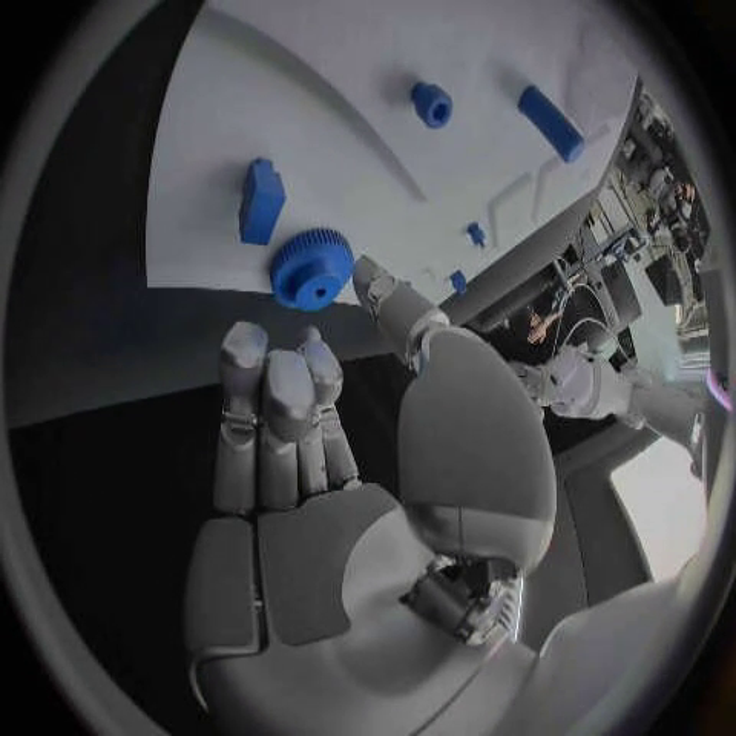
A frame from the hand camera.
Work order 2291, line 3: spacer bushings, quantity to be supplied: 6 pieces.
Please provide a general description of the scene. A grey robotic hand is positioned beside a white surface on which several separate parts of a single colour are spread out. A second robotic limb and some cluttered equipment are visible on the right side. The view is framed by the dark, rounded border of a wide-angle lens.
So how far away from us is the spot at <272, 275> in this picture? ~4.8 in
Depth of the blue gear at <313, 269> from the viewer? ~4.7 in
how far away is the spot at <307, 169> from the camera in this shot ~3.2 in
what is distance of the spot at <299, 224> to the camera ~4.2 in
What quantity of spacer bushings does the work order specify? The work order specifies 6 pieces.
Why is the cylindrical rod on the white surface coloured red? The rod is blue, not red.
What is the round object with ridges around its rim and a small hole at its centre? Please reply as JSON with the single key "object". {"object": "gear"}
